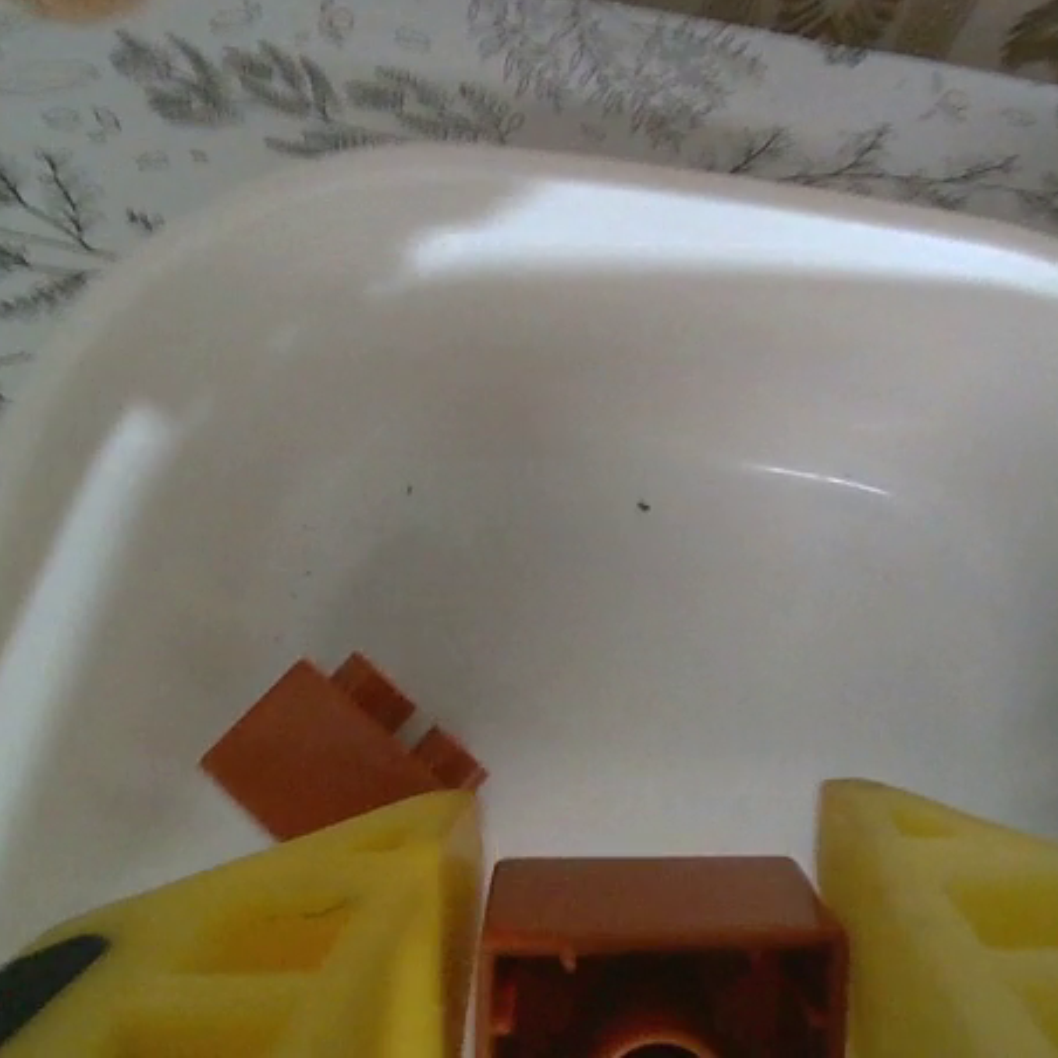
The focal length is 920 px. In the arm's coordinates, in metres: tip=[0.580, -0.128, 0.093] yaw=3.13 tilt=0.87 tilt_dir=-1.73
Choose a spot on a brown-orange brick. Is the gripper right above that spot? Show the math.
Brown-orange brick: pixel (661, 942)
Going straight down, the gripper lands at: (650, 831)
Error right in the picture ≈ -0.003 m
Error up in the picture ≈ -0.009 m
Picture right, in the arm's axes = (cos(yaw), sin(yaw)) = (cos(3.13), sin(3.13)) = (-1.000, 0.012)
Picture up, in the arm's axes = (-sin(yaw), cos(yaw)) = (-0.012, -1.000)
Move = error right × picture right + error up × picture up = -0.003 × (-1.000, 0.012) + (-0.009) × (-0.012, -1.000) = (0.003, 0.009) m
Target = tip + move = (0.580, -0.128) + (0.003, 0.009) = (0.583, -0.119) m
Distance to move = √(0.003² + 0.009²) = 0.009 m
Lined up (within 0.02 m)? 0.009 < 0.02, so yes
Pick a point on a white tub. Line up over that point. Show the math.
White tub: pixel (649, 403)
Going straight down, the gripper lands at: (650, 831)
Error right in the picture ≈ 0.008 m
Error up in the picture ≈ 0.074 m
Picture right, in the arm's axes = (cos(yaw), sin(yaw)) = (cos(3.13), sin(3.13)) = (-1.000, 0.012)
Picture up, in the arm's axes = (-sin(yaw), cos(yaw)) = (-0.012, -1.000)
Move = error right × picture right + error up × picture up = 0.008 × (-1.000, 0.012) + 0.074 × (-0.012, -1.000) = (-0.009, -0.074) m
Target = tip + move = (0.580, -0.128) + (-0.009, -0.074) = (0.571, -0.202) m
Distance to move = √((-0.009)² + (-0.074)²) = 0.075 m
Lined up before moving (within 0.02 m)? 0.075 ≥ 0.02, so no
